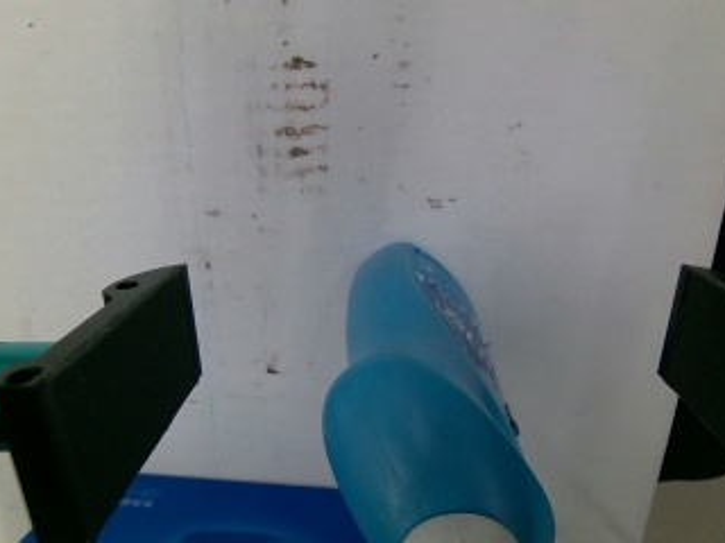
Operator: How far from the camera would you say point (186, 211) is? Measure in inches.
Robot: Approximately 11.4 in.
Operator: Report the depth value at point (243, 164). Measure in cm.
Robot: Approximately 28.0 cm.
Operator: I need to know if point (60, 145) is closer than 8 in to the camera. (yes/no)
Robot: No.
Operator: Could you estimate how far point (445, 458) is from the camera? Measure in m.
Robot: Approximately 0.131 m.
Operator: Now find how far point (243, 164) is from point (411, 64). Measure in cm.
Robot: Approximately 10.7 cm.
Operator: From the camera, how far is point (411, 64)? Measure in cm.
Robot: Approximately 25.8 cm.
